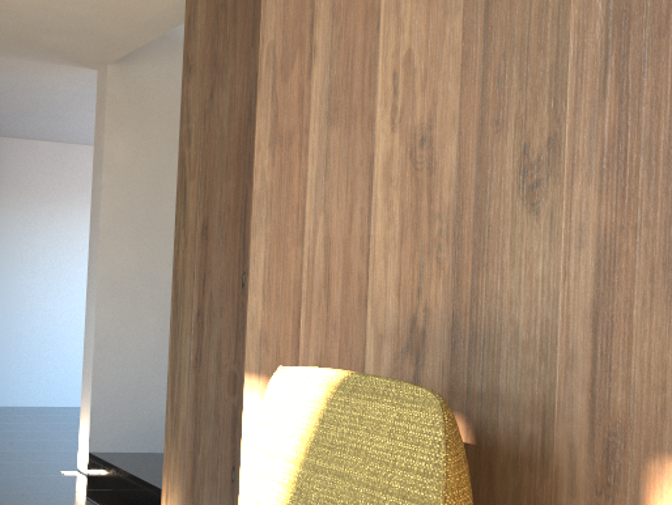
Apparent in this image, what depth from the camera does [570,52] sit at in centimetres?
186

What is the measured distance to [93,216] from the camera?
300 inches

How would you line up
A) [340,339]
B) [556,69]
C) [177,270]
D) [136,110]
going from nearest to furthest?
[556,69] → [340,339] → [177,270] → [136,110]

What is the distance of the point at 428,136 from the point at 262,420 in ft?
2.02

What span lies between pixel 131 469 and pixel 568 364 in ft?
17.6

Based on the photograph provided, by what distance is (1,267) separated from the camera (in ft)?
37.2

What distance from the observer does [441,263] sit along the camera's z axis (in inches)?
84.3

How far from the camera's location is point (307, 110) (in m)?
2.65

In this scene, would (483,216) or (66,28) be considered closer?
(483,216)

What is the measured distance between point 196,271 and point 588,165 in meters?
3.72

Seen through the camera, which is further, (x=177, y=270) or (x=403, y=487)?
(x=177, y=270)

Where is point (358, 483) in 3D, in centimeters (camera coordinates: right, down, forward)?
(3, 36, 180)

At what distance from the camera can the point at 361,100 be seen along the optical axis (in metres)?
2.44

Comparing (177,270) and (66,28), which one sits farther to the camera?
(66,28)

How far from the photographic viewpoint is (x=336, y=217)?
2503mm

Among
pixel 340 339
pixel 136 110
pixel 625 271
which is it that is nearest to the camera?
pixel 625 271

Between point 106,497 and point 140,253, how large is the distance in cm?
169

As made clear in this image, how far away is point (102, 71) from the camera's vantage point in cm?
763

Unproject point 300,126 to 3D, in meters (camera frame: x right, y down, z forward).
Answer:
(-0.08, -0.29, 2.68)

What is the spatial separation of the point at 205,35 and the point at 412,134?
11.1ft

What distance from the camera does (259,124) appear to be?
2882 mm

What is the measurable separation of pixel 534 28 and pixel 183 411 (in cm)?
380

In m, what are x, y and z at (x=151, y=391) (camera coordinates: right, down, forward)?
(-1.22, 0.92, 7.59)
